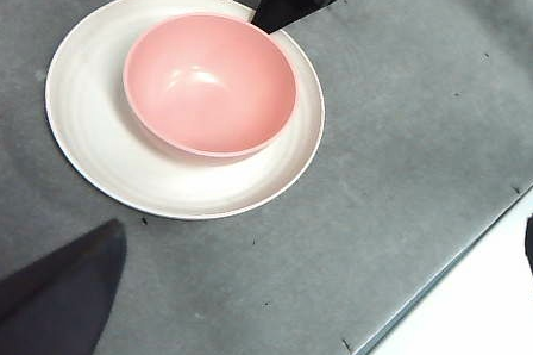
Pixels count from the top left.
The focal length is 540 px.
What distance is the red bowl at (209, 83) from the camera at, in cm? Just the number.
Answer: 43.7
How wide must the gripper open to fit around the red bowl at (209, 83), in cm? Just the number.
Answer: 12.8
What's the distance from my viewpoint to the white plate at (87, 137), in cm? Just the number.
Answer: 37.6
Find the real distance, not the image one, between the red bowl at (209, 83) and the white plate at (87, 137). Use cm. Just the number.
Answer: 10.2
